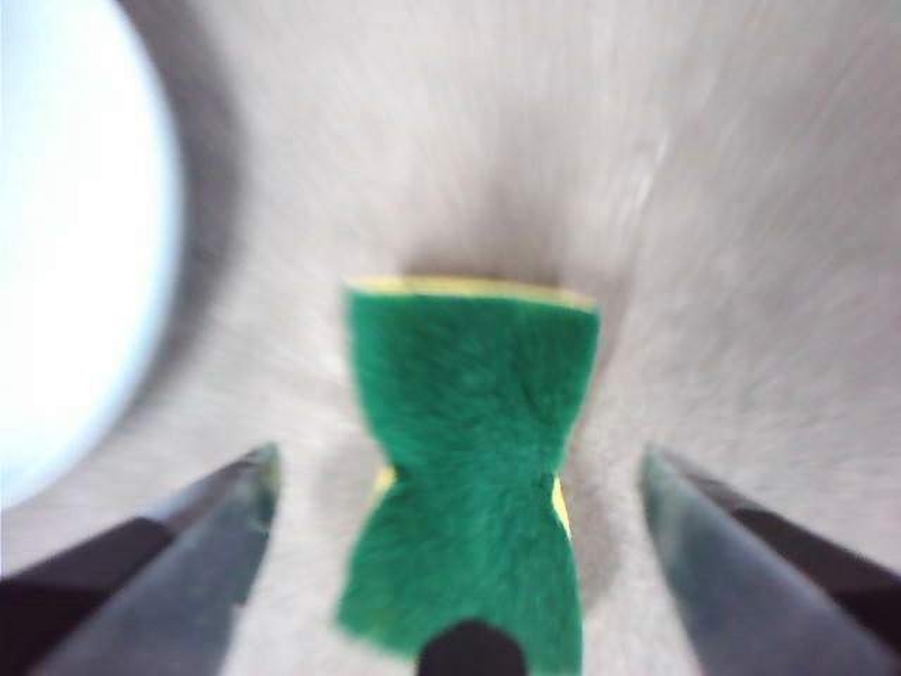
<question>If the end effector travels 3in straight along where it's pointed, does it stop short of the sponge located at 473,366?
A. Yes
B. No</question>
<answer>B</answer>
